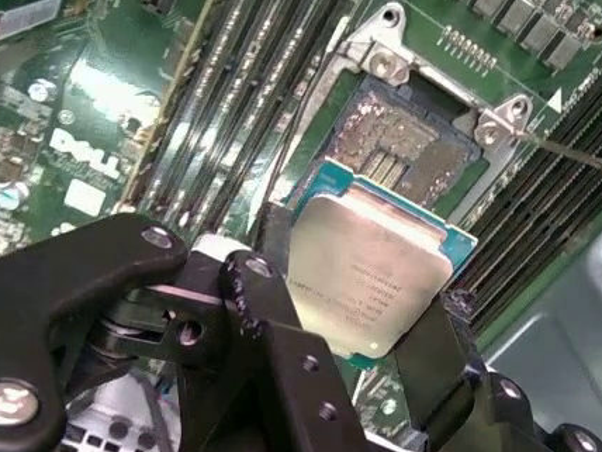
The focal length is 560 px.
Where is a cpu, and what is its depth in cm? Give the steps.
Pixel: (369, 286)
Edges: (290, 229), (428, 308)
Size in pixels = sqrt((428 - 290)^2 + (308 - 229)^2) = 159 px
True size: about 4.3 cm
Distance from the camera = focal length * true size / size in pixels = 560 * 4.3 / 159 = 15.1 cm
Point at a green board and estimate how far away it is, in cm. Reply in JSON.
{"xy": [111, 68], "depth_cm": 19.2}
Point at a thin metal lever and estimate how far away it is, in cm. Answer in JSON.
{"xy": [590, 159], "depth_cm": 15.9}
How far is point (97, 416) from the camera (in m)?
0.310
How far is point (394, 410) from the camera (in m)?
0.286
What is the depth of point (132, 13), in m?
0.182
